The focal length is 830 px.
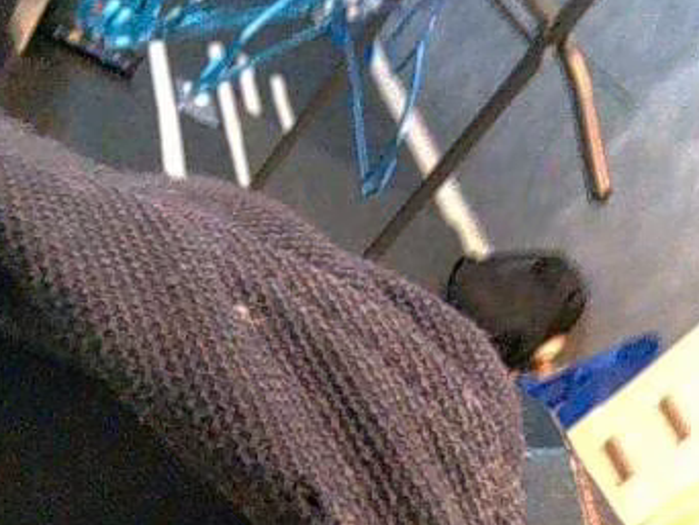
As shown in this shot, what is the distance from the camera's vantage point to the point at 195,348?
0.205 feet

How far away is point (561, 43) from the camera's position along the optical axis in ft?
2.290

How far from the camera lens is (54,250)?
6.5cm

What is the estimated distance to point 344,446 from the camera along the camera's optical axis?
62 millimetres

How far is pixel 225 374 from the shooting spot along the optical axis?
2.46 inches

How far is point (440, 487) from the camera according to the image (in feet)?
0.203

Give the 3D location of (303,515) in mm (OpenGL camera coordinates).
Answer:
(-3, -18, -60)

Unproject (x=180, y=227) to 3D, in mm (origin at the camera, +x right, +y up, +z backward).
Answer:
(-14, 3, -69)

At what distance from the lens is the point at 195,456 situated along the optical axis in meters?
0.061

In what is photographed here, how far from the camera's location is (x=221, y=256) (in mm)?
67

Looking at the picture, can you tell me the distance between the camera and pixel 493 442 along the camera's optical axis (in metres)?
0.067
